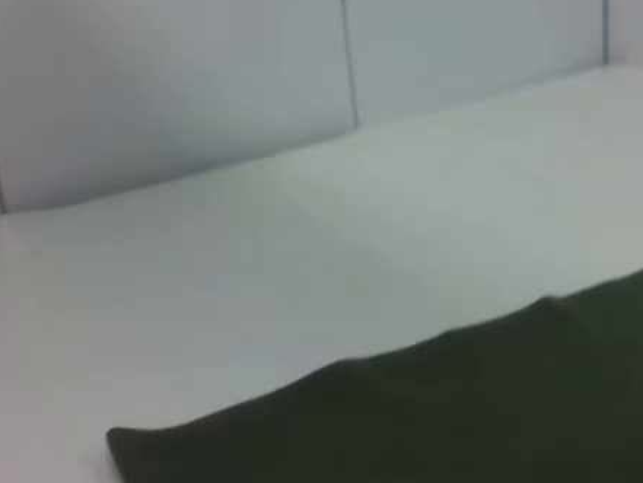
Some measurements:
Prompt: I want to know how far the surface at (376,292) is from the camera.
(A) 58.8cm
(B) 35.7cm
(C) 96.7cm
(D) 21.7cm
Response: A

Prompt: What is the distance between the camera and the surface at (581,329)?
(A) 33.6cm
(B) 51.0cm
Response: B

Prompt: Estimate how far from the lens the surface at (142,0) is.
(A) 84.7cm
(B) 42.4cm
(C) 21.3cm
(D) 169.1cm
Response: A

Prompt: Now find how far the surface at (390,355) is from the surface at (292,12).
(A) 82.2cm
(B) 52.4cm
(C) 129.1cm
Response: B

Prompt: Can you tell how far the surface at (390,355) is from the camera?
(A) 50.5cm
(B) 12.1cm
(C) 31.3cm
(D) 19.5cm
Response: A

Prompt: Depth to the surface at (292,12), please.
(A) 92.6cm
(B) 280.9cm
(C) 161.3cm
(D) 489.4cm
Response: A

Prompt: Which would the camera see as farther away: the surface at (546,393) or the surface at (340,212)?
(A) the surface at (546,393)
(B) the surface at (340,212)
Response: B

